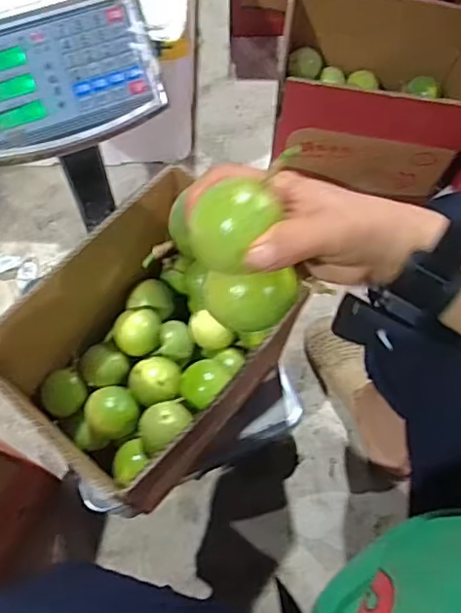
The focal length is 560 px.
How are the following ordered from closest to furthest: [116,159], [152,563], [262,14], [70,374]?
[70,374], [152,563], [116,159], [262,14]

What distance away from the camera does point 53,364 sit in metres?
0.621

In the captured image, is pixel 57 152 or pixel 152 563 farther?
pixel 152 563

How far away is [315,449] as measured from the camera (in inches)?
32.26

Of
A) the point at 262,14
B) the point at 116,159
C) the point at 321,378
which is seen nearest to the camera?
the point at 321,378

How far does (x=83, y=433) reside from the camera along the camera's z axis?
2.014 feet

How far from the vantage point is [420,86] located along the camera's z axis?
0.880 m

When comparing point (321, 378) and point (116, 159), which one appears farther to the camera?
point (116, 159)

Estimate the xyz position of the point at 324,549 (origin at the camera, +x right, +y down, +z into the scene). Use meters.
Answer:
(0.121, 0.318, 0.770)

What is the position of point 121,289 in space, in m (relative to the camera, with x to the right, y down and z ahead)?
(-0.127, -0.021, 0.633)

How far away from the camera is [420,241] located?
334mm

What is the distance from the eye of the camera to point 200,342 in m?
0.646

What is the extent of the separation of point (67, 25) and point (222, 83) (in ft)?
1.702

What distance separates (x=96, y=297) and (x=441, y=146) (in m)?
0.554

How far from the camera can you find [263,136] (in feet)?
3.352

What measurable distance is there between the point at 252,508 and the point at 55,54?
2.082 ft

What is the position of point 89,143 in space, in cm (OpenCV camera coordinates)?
(-17.5, -20.2, 66.4)

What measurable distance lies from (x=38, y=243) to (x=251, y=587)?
24.23 inches

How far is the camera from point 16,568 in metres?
0.710

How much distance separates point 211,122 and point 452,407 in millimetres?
754

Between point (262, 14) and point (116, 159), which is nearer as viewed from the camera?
point (116, 159)

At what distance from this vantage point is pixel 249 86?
106.8 centimetres

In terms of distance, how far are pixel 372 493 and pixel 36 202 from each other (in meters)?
0.722
